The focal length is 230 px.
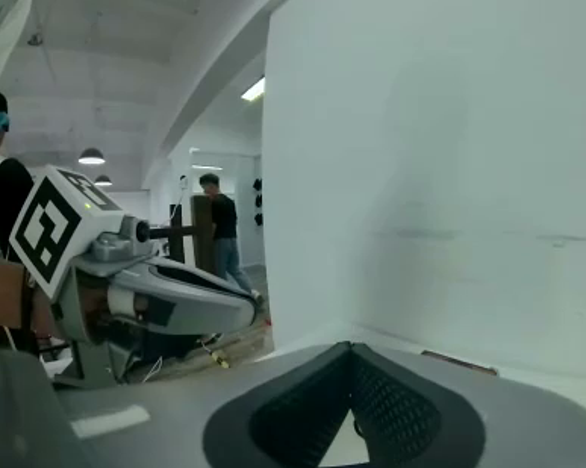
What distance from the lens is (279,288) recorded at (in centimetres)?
90.4

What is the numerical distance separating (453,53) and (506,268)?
0.47m

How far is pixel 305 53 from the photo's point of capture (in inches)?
27.48

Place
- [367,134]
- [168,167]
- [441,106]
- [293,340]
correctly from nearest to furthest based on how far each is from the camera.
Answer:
[441,106], [367,134], [293,340], [168,167]

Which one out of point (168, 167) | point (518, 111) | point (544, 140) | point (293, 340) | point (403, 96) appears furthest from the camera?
point (168, 167)

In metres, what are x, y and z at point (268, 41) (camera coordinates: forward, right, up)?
(0.883, -0.154, 0.857)

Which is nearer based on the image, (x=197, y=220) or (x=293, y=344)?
(x=293, y=344)

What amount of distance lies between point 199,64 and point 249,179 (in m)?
2.82

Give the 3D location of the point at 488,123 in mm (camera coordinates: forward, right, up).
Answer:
(308, 356, 219)

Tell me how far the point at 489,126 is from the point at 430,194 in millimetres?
184

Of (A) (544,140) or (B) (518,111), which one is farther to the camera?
(B) (518,111)

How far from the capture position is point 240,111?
12.622 ft

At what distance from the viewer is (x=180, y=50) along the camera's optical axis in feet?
7.12

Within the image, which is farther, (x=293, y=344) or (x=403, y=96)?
(x=293, y=344)

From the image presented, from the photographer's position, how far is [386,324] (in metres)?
0.53

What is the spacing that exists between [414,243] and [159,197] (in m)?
4.99

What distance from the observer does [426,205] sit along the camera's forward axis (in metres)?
0.43

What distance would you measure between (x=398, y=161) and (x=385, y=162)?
0.04 meters

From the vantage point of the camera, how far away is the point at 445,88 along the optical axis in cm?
36.3

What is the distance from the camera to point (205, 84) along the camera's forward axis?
1550mm

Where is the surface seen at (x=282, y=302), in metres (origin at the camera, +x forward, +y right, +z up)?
(0.898, -0.047, -0.267)

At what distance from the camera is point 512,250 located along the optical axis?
0.29m

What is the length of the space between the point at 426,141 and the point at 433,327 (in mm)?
423
